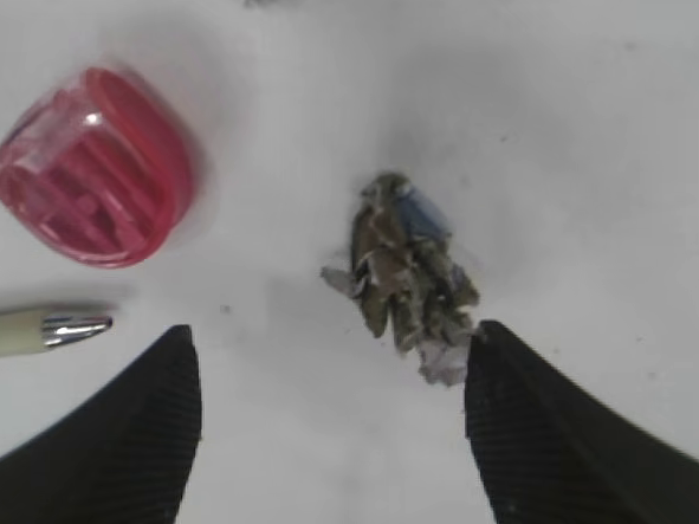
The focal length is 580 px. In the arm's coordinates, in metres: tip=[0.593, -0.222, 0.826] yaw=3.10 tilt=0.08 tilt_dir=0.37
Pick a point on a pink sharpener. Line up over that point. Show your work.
Pink sharpener: at (92, 168)
Where the gripper would land: (336, 265)
Gap right in the image ≈ -0.054 m
Gap up in the image ≈ 0.029 m
Image right, in the arm's axes = (cos(yaw), sin(yaw)) = (cos(3.10), sin(3.10)) = (-0.999, 0.042)
Image up, in the arm's axes = (-sin(yaw), cos(yaw)) = (-0.042, -0.999)
Move = gap right × image right + gap up × image up = -0.054 × (-0.999, 0.042) + 0.029 × (-0.042, -0.999) = (0.053, -0.031) m
New position = tip + move = (0.593, -0.222) + (0.053, -0.031) = (0.646, -0.253) m
Length of the move = √(0.053² + (-0.031)²) = 0.061 m
Lined up before the move (within 0.02 m)? 0.061 ≥ 0.02, so no
